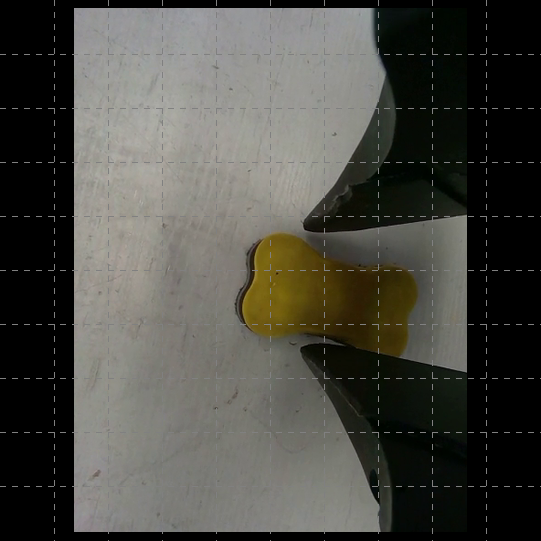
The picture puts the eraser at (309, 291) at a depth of 0.137 metres.
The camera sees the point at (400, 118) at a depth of 0.046 metres.
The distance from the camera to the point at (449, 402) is 0.087 metres.
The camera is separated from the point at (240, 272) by 0.150 metres.
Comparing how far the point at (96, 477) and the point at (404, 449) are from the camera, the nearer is the point at (404, 449).
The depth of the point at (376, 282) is 0.146 metres.
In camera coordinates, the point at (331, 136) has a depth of 0.164 metres.
